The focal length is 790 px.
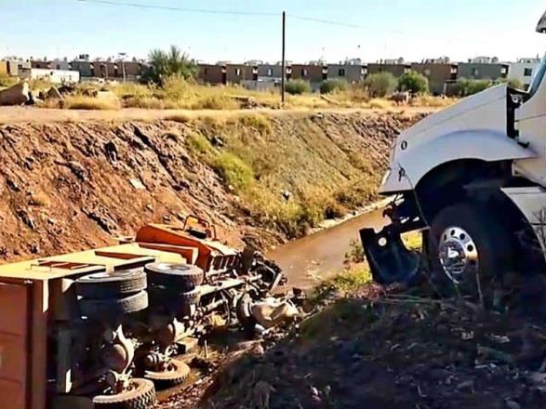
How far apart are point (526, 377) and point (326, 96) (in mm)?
44153

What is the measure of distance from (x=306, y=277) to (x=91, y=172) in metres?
5.87

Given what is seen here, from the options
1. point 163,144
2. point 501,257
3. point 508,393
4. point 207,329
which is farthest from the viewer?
point 163,144

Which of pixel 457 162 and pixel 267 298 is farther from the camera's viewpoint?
pixel 267 298

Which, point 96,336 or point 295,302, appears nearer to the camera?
point 96,336

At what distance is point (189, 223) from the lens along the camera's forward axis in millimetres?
12692

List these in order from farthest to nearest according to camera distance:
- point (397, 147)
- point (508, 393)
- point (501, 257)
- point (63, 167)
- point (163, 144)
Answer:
1. point (163, 144)
2. point (63, 167)
3. point (397, 147)
4. point (501, 257)
5. point (508, 393)

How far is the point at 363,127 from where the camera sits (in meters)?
33.1

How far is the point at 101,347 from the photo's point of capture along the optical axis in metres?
8.68

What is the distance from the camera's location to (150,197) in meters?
19.1

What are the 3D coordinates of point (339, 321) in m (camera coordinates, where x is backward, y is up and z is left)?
(-7.33, -1.09, -0.62)

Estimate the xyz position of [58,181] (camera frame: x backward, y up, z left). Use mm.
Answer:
(-17287, 502, 4733)

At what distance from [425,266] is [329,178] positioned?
1887 centimetres

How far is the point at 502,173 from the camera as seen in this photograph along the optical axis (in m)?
7.86

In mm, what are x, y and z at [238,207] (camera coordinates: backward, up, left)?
(-21196, -88, 928)

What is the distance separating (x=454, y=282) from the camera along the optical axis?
301 inches

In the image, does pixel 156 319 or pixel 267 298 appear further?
pixel 267 298

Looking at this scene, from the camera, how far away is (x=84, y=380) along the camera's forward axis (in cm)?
861

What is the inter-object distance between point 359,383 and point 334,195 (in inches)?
735

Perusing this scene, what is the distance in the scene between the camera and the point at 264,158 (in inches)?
971

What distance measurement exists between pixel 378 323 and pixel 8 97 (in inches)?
1015

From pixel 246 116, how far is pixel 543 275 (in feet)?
66.7

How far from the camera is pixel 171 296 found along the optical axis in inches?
364
